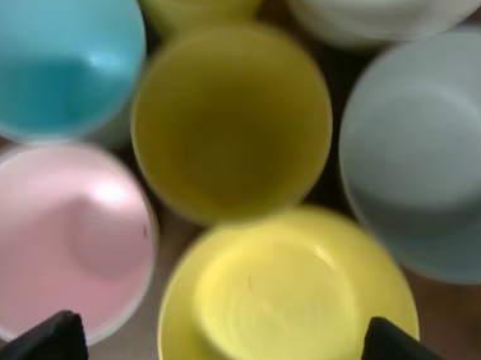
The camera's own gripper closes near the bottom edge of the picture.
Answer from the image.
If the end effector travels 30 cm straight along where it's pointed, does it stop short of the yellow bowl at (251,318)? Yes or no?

no

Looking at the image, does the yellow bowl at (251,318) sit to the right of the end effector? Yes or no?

yes

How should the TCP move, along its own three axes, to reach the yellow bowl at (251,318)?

1.8 cm right, 8.6 cm down, 11.0 cm forward

